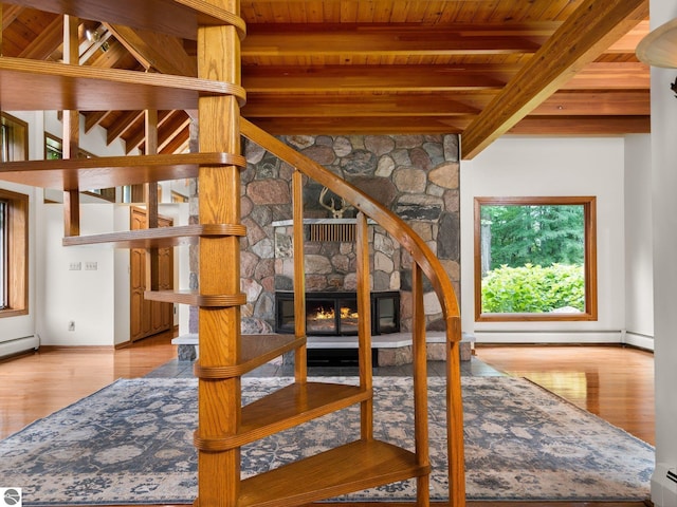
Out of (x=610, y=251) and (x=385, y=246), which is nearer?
(x=385, y=246)

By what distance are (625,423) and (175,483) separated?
2.81 meters

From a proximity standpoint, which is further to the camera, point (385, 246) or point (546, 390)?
point (385, 246)

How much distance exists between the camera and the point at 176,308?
967cm

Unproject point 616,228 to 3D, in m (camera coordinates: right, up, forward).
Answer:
(3.65, 0.33, 6.70)

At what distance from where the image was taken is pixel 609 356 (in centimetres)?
581

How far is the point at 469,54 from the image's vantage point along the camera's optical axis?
392 cm

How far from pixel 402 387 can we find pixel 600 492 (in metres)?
2.18

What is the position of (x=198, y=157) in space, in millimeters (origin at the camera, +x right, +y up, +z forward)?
(-392, 268, 1426)

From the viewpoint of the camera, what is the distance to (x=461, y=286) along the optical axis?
580 centimetres

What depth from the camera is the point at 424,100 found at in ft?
17.0

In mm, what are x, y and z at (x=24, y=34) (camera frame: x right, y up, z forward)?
(-3258, 2280, 5297)

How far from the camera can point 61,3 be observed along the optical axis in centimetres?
128

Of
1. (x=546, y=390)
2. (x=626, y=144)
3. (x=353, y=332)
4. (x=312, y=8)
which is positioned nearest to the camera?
(x=312, y=8)

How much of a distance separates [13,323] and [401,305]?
4556mm

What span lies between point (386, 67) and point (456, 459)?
3702 mm

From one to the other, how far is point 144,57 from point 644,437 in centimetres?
397

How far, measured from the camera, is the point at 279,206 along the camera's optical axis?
571 centimetres

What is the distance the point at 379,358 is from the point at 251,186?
93.3 inches

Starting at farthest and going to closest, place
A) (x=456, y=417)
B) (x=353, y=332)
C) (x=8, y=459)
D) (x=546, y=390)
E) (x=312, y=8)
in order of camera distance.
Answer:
1. (x=353, y=332)
2. (x=546, y=390)
3. (x=312, y=8)
4. (x=8, y=459)
5. (x=456, y=417)

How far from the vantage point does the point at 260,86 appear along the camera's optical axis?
4520mm

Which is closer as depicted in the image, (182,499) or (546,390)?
(182,499)

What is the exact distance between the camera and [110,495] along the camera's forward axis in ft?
7.41
